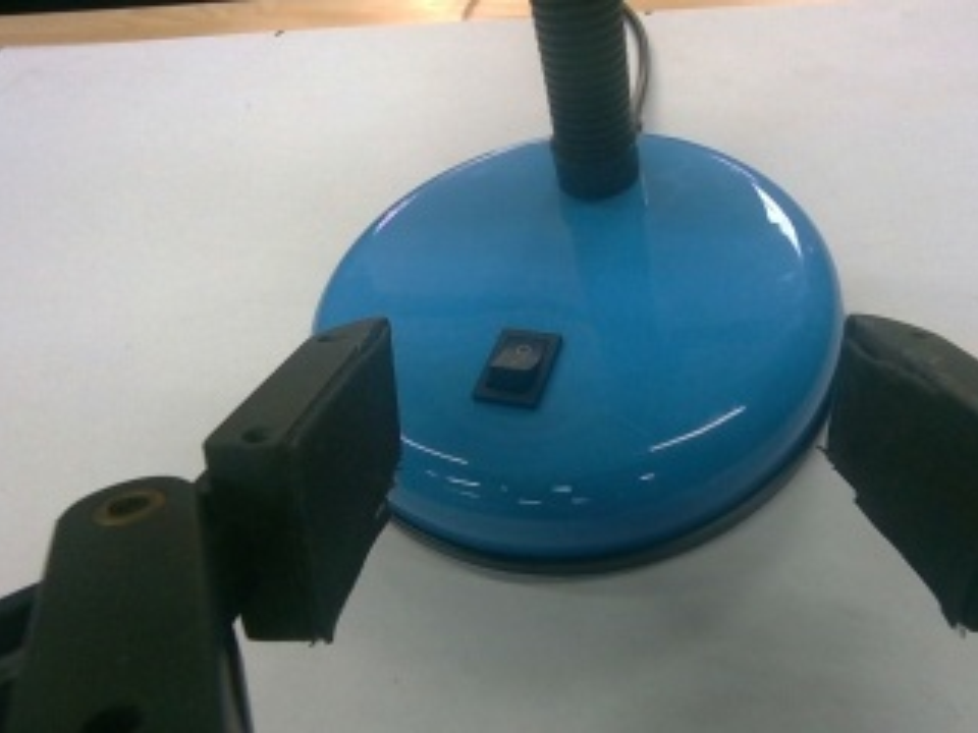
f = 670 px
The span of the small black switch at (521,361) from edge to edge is 1.3 cm.
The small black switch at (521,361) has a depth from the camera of 15.0 cm.
